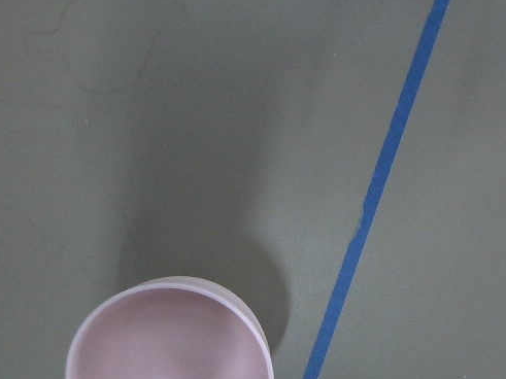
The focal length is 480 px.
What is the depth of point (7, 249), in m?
0.325
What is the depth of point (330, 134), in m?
0.317
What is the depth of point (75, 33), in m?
0.309
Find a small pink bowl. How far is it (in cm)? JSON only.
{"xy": [174, 341], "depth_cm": 32.5}
